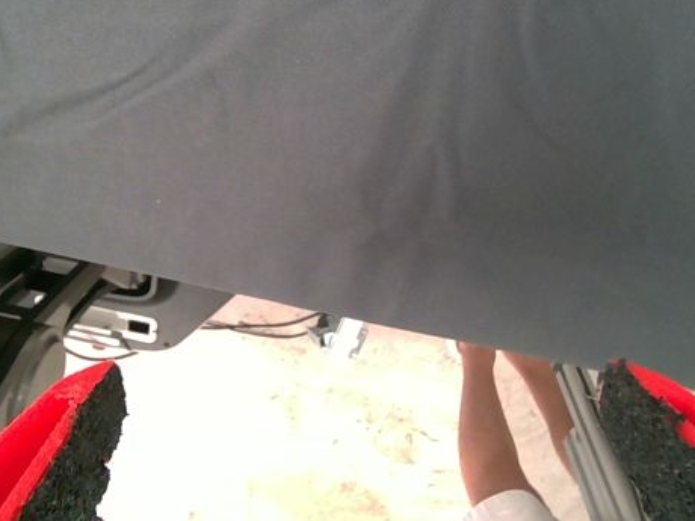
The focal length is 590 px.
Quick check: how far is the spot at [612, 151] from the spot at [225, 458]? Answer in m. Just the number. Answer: 1.723
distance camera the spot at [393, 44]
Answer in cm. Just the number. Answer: 19.4
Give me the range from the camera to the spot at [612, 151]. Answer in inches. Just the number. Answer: 8.5
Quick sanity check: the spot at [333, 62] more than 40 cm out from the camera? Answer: no
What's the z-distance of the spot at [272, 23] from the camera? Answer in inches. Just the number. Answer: 7.5
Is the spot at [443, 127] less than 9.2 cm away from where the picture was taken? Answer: no
